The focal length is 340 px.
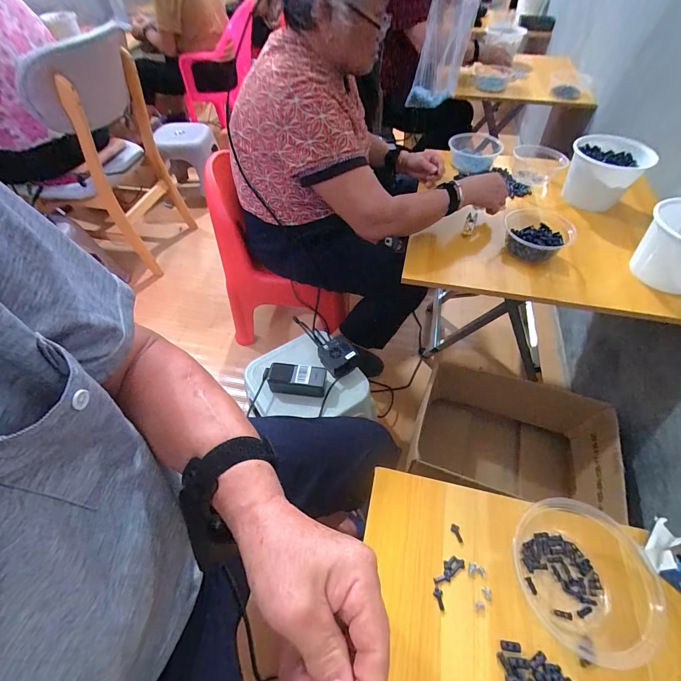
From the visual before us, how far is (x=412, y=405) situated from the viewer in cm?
108.2

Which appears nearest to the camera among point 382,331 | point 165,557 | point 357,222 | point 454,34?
point 165,557

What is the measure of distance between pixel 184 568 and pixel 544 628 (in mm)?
371

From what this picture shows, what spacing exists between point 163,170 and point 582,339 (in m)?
1.885

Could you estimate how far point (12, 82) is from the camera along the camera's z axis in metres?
1.024

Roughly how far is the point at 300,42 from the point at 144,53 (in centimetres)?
203.2

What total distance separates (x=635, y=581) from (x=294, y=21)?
1.097 metres

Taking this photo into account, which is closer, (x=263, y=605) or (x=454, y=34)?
(x=263, y=605)

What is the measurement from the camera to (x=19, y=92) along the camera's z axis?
1.039 metres

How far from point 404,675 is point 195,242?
1732mm

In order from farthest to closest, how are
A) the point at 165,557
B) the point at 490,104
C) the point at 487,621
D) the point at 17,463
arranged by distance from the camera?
the point at 490,104, the point at 487,621, the point at 165,557, the point at 17,463

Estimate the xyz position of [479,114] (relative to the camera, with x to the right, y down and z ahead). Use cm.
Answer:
(69.4, -112.5, 170.8)

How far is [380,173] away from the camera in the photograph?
1.023m

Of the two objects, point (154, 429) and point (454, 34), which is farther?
point (454, 34)

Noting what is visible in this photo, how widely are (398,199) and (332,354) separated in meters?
0.379

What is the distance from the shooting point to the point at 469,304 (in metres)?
1.253

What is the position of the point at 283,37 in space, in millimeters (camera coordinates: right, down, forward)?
(-117, -619, 700)

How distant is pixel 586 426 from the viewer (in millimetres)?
861

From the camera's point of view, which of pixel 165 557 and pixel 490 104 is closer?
pixel 165 557

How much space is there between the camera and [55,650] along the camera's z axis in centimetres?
20.9

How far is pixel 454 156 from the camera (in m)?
1.011

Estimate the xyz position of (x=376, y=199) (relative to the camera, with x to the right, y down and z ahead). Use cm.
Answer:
(7.5, -29.4, 71.3)

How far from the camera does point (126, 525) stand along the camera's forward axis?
0.858ft
